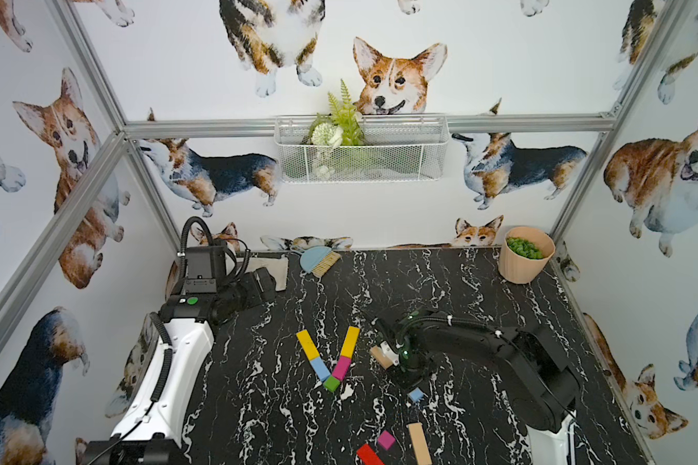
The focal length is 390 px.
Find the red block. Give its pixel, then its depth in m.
(371, 459), 0.818 m
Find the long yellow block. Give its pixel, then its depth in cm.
(352, 333), 104.2 cm
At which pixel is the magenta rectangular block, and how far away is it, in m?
(342, 366), 0.985 m
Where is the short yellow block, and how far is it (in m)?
(310, 348), 1.004 m
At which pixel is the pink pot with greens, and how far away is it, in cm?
(525, 250), 108.4 cm
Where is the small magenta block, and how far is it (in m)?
(387, 440), 0.859 m
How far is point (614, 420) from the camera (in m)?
0.89
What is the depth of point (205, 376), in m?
0.97
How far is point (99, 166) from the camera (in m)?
0.83
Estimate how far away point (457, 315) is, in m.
1.09
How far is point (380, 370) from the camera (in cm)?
97.3
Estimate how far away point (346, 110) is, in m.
0.82
